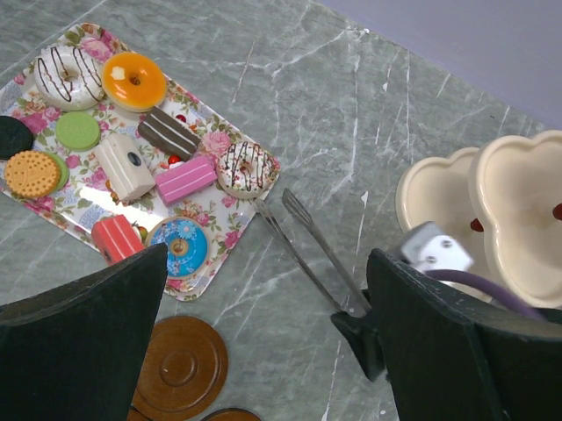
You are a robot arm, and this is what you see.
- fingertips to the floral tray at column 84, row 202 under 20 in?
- Yep
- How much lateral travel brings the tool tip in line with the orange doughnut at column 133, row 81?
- 6.4 in to the left
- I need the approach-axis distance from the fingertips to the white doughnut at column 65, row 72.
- Roughly 10.4 in
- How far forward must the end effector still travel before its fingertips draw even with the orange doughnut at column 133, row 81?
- Roughly 11.0 in
